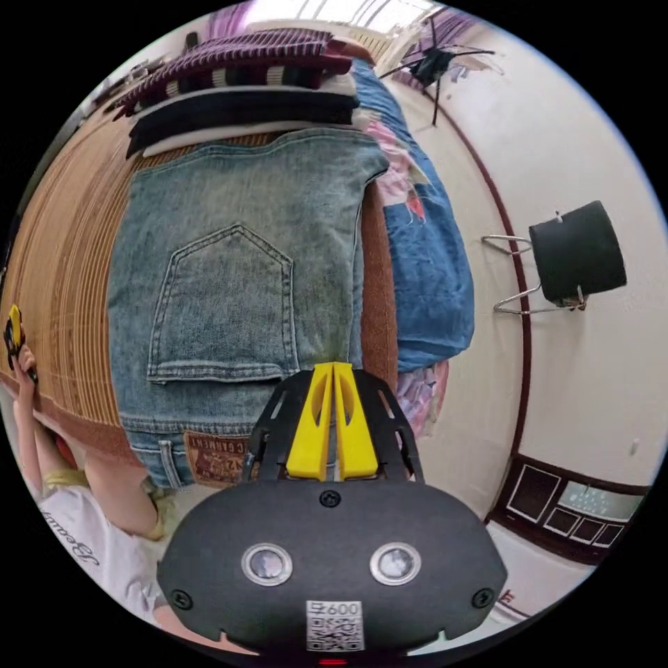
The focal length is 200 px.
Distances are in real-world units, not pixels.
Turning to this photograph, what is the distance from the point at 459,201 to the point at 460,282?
2.504 meters

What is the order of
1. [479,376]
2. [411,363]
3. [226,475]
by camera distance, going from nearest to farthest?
[226,475] < [411,363] < [479,376]

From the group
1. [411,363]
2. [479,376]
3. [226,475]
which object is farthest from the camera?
[479,376]

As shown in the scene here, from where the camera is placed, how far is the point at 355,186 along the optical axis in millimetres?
309

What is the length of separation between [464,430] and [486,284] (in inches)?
64.77

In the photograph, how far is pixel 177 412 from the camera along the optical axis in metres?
0.246

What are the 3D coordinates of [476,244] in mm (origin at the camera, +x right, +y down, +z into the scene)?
(1703, -1180, 1810)

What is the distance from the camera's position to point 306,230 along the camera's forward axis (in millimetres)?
314

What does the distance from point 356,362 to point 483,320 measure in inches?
86.77

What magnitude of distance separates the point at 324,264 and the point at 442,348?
332 mm

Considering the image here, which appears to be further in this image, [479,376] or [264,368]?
[479,376]

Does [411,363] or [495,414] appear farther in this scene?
[495,414]

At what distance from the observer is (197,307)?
26.8 cm

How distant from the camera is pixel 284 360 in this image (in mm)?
302

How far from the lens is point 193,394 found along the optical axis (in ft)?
0.825

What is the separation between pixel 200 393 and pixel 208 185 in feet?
1.315

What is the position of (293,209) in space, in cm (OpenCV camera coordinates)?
(-7.7, -25.1, 31.6)

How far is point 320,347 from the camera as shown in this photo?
1.017 ft

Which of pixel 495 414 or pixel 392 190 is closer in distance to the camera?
pixel 392 190

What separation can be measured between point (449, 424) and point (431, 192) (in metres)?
1.930

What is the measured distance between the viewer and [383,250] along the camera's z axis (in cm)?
31.5

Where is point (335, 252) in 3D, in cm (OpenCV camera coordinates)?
(0.2, -15.1, 30.9)

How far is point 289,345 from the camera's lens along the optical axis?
0.305 m
